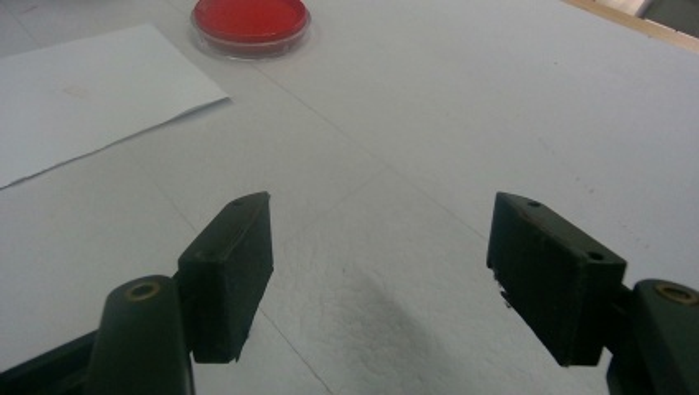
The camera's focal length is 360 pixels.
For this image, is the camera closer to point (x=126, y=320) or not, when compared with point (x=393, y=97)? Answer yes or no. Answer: Yes
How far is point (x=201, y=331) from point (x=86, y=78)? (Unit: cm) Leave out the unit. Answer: 20.7
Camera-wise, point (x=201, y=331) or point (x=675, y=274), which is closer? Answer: point (x=201, y=331)
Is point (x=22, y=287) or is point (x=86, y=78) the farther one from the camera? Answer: point (x=86, y=78)
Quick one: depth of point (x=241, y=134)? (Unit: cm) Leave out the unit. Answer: 18.8
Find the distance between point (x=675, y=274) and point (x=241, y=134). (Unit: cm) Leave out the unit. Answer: 21.5
